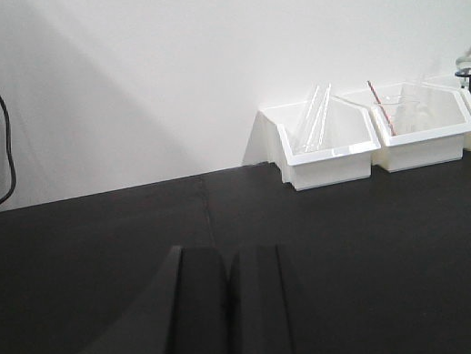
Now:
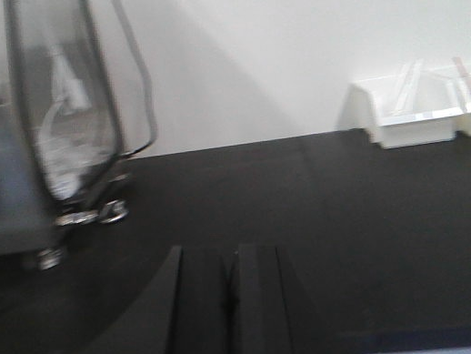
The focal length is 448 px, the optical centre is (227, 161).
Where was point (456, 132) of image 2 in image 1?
[374, 167]
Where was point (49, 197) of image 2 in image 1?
out of view
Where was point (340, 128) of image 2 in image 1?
[249, 162]
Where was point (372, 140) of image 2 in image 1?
[283, 179]
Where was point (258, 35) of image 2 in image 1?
[144, 58]
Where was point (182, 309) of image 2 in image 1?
on the gripper
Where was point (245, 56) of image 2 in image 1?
[129, 83]
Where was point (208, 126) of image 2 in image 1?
[90, 168]
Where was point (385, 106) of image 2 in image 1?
[296, 138]
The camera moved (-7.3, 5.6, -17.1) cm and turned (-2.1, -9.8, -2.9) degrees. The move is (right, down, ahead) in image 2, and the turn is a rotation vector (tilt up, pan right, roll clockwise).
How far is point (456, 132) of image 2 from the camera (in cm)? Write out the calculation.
In image 1: (374, 167)
Lens distortion: small
With the camera's turn undone = (374, 167) rotated by (2.1, 9.8, 2.9) degrees = (465, 160)
Disparity in y = 160 - 132 = 28 px
Pixels from centre = 160 - 161 = -1 px
Depth = (focal length · move down - pixels from centre · move ahead) / disparity = (448 · 5.6 - (-1) · (-17.1)) / 28 = (2508.8 - 17.1) / 28 = 2491.7 / 28 = 89.0 cm
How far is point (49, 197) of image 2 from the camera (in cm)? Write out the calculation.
In image 1: out of view, so can't triangulate
Estimated depth ≈ 64.3 cm
